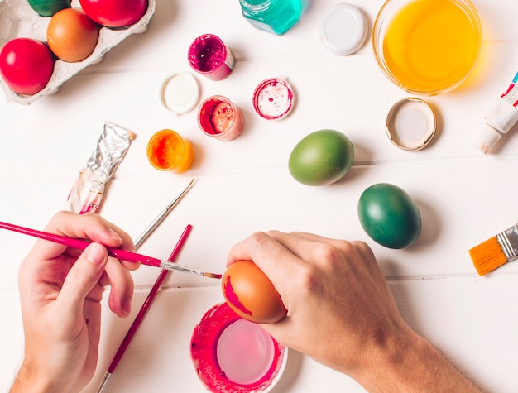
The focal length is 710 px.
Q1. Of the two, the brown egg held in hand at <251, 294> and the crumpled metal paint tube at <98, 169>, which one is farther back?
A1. The crumpled metal paint tube.

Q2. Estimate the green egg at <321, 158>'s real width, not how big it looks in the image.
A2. Approximately 4.4cm.

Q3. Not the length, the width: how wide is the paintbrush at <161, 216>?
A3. Approximately 0.6cm.

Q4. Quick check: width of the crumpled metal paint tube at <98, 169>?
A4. Approximately 2.6cm.

